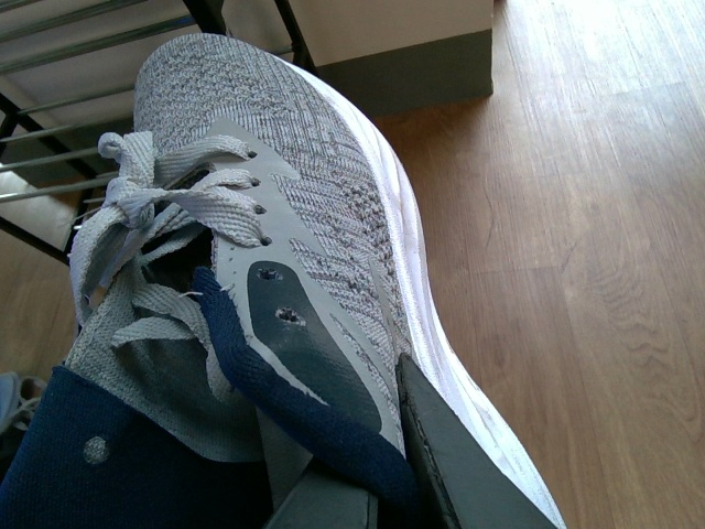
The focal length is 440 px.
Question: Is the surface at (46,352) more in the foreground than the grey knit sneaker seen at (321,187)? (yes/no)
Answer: no

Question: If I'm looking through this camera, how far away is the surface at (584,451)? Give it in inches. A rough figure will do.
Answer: approximately 19 inches

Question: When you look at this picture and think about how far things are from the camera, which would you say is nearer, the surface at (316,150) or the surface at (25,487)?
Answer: the surface at (25,487)

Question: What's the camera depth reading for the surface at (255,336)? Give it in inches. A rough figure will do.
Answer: approximately 3 inches

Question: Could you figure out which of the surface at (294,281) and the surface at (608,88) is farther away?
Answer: the surface at (608,88)

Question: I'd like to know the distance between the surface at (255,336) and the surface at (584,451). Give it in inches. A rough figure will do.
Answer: approximately 20 inches

